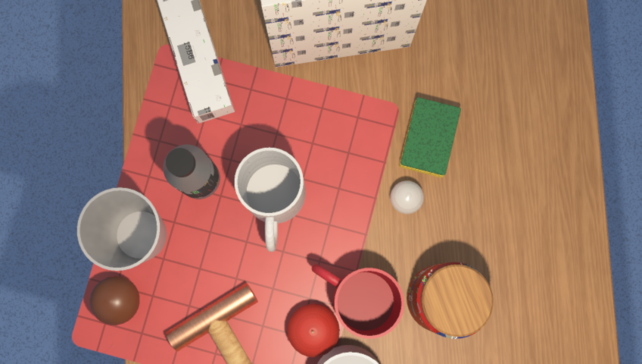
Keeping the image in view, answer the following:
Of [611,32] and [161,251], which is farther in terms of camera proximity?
[611,32]

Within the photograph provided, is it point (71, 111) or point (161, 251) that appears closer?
point (161, 251)

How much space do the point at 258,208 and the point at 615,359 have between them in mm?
461

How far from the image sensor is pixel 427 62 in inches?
38.49

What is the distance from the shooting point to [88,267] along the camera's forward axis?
1822 millimetres

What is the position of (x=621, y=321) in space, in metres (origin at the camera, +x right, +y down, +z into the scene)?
(0.691, 0.321, 1.801)

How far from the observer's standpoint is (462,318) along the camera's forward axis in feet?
2.650

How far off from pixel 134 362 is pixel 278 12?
447 millimetres

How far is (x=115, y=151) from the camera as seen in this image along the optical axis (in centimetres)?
185.8

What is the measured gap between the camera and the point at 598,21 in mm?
1893

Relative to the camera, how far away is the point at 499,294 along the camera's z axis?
3.084 feet

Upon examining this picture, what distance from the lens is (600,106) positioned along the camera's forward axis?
1.866m

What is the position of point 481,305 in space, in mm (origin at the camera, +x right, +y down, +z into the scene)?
(165, 128, 809)

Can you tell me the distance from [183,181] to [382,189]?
24.8 centimetres

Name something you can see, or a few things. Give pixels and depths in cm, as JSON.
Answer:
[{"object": "jar", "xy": [450, 299], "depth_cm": 81.0}, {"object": "ball", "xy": [406, 197], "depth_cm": 91.6}]

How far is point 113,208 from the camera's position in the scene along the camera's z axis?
90.5cm

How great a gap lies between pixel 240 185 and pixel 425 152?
0.226 m

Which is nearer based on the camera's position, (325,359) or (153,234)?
(325,359)
